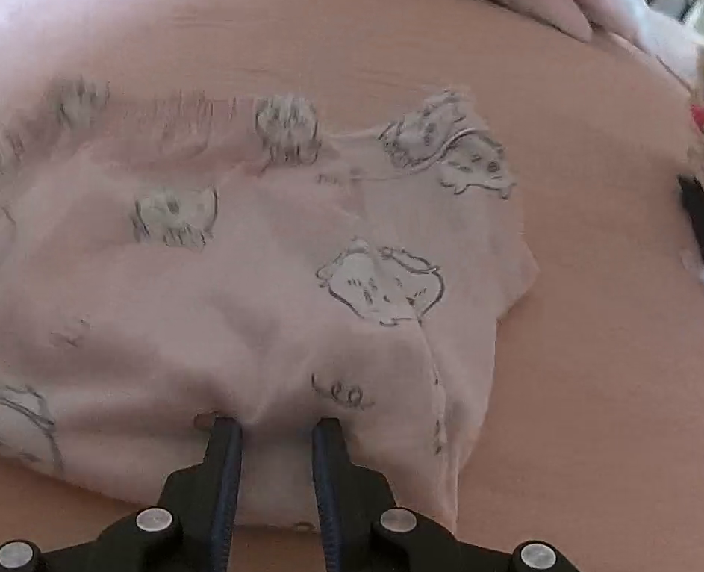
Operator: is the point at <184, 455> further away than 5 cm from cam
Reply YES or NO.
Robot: YES
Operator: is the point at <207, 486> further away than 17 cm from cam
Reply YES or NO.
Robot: NO
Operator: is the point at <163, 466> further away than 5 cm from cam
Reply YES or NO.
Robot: YES
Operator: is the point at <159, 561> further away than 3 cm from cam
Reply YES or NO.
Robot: YES
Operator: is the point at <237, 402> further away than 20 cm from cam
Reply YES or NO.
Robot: NO
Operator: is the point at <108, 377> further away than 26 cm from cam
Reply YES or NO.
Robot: NO
